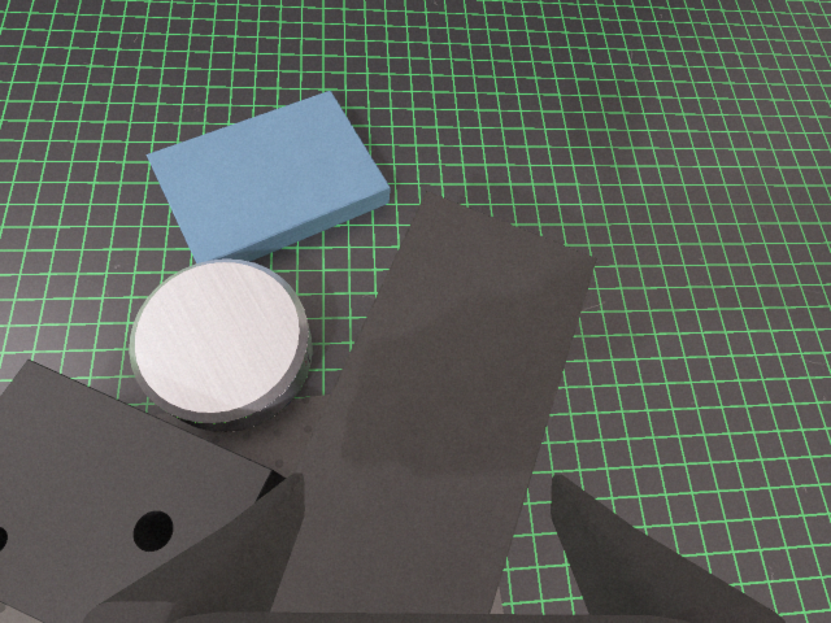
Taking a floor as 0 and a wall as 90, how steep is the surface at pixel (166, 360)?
0°
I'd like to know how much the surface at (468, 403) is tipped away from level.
0°
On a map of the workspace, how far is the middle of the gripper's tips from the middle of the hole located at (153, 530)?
99mm
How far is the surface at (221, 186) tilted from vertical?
90°
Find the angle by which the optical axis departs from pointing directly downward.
22°
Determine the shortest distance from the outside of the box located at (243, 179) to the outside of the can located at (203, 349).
6mm
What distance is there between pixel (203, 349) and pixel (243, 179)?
110mm
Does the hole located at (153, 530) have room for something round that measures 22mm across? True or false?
False
